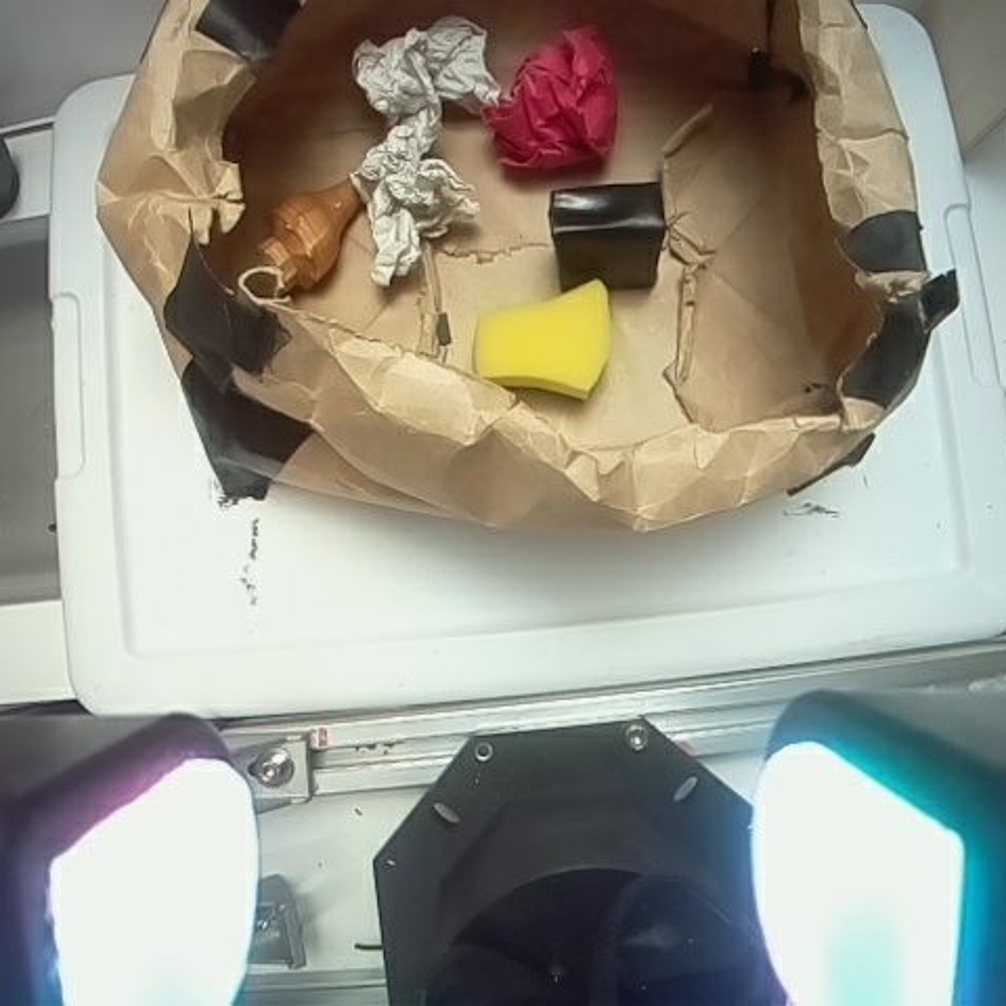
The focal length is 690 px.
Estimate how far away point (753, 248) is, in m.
0.30
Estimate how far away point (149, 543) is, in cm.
29.3
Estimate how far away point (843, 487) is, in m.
0.29
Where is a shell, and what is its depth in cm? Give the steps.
Position in the image: (298, 237)
Edge pixels: (292, 196), (332, 264)
Apparent span = √((332 − 292)² + (264 − 196)²) = 79 px
Real span ≈ 3.3 cm
Distance from the camera = focal length × real span / apparent span = 690 × 3.3 / 79 = 28.8 cm
